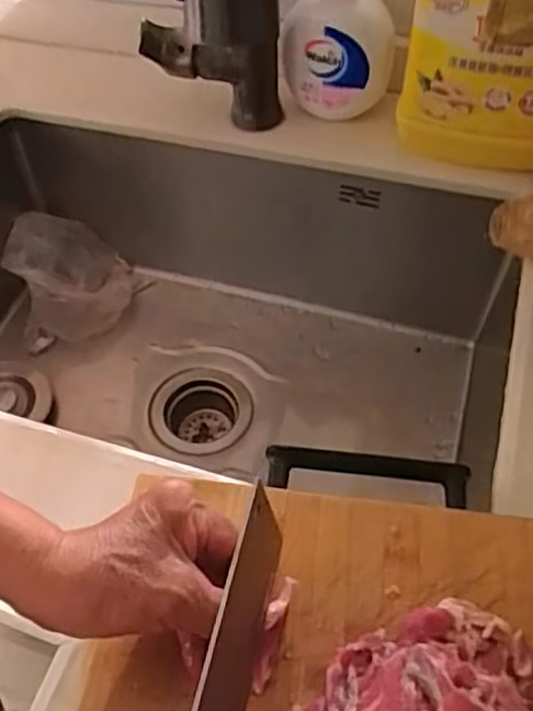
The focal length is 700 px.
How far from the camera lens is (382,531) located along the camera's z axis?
40.7 cm

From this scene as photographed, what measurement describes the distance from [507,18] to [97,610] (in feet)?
1.585

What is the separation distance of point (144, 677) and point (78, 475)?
6.00 inches

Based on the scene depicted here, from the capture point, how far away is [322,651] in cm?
37.3

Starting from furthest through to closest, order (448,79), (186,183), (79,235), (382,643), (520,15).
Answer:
(79,235) > (186,183) > (448,79) > (520,15) > (382,643)

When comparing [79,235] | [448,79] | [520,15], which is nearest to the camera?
[520,15]

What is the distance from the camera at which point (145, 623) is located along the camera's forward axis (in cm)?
31.5

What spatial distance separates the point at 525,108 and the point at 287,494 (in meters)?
0.376

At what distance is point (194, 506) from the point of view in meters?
0.338

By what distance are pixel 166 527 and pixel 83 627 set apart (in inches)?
2.21

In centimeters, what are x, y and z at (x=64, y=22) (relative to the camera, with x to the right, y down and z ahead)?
(-22.8, -37.5, 77.0)

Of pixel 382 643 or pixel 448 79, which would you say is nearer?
pixel 382 643

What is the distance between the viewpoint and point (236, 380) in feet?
2.545

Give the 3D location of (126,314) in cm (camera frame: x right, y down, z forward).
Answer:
(-16.8, -5.0, 83.4)

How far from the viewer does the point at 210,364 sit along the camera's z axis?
788 mm

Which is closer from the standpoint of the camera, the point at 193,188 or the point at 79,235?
the point at 193,188

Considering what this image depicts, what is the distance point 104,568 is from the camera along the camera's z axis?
12.26 inches

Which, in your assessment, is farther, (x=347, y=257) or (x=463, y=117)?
(x=347, y=257)

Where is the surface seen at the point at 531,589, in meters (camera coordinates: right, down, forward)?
(0.142, 0.126, 0.390)

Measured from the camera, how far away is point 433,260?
729mm

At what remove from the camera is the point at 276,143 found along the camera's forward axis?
0.674 metres

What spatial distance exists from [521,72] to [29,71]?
554 millimetres

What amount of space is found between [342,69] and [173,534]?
473 millimetres
